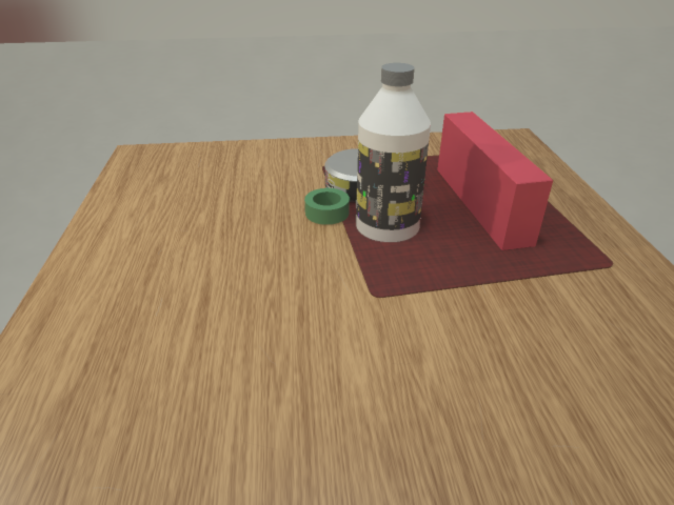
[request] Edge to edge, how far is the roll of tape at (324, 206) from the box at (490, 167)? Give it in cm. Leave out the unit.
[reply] 14
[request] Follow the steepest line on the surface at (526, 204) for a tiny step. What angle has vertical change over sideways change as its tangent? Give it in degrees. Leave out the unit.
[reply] 90
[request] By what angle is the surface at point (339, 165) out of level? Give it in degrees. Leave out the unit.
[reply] 1
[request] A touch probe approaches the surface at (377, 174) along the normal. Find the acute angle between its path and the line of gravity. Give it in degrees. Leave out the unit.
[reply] 90
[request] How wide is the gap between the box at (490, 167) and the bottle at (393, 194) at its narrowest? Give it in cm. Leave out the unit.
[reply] 7
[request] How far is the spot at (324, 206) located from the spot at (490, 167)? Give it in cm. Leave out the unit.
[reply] 18
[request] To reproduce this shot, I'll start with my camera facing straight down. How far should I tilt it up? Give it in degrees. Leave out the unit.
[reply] 55
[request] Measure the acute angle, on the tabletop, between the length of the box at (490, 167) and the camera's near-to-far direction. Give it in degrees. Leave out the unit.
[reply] 11
